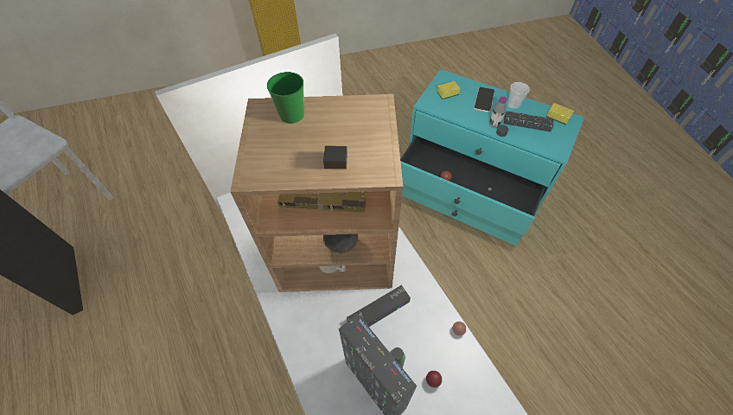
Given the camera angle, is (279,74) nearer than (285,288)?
Yes

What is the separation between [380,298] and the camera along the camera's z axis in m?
1.19

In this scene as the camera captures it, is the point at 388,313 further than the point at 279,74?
Yes

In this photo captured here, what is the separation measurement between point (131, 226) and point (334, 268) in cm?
158.8

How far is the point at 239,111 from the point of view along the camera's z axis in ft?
4.00

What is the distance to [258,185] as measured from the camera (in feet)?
2.69

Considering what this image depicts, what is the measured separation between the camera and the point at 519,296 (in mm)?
2019

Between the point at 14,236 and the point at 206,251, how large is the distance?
786 mm

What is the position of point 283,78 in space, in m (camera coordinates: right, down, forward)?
(-0.180, -0.282, 0.888)

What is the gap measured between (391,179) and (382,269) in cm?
50.6

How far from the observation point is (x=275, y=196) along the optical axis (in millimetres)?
1011

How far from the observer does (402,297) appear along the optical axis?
3.900 feet

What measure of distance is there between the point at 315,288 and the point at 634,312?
5.415 ft

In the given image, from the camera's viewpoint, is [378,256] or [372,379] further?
[378,256]

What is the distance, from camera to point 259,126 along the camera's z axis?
91.3 cm

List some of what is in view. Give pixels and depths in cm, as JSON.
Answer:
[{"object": "ball", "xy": [434, 379], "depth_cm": 105.9}, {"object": "block", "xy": [335, 157], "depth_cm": 82.4}, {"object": "box", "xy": [383, 306], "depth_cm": 117.5}, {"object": "cup", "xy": [290, 103], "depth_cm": 85.9}]

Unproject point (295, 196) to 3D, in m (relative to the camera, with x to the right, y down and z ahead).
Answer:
(-0.172, -0.026, 0.985)

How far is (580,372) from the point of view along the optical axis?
1820mm
